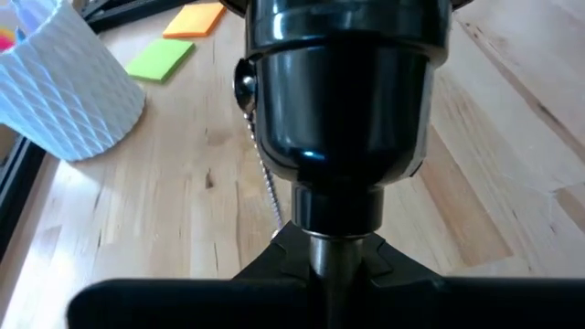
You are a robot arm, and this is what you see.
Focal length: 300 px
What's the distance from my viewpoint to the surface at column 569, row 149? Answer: The camera sees the surface at column 569, row 149 at a depth of 215 millimeters.
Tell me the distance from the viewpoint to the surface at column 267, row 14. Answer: The surface at column 267, row 14 has a depth from the camera of 61 millimeters.
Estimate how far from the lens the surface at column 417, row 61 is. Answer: The estimated depth of the surface at column 417, row 61 from the camera is 61 millimeters.
